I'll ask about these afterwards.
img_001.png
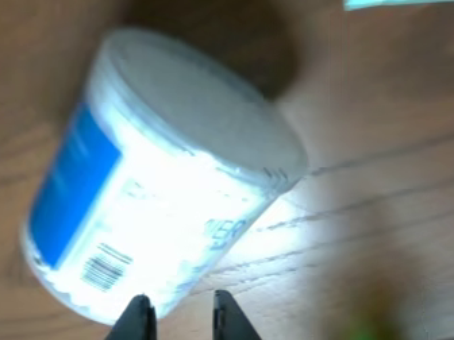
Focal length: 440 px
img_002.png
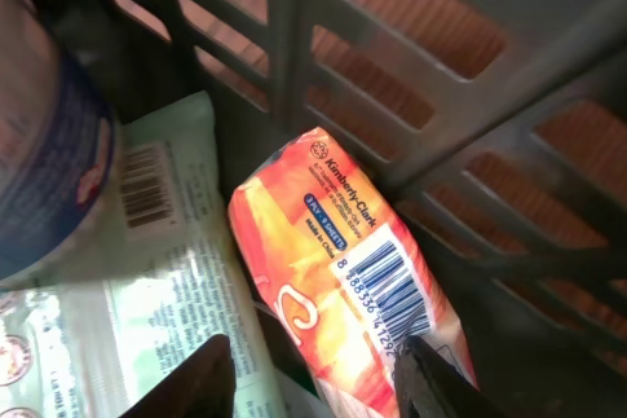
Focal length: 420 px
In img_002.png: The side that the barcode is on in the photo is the left.
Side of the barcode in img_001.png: left.
